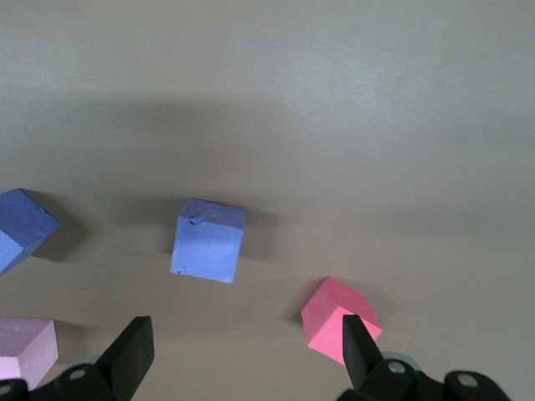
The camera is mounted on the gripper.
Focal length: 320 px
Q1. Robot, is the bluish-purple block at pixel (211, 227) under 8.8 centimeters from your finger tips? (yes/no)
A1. no

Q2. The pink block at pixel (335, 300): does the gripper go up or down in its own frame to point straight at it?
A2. down

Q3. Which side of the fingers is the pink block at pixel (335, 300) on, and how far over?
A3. right: 8.3 centimeters

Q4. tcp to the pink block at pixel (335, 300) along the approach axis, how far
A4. 17.3 centimeters

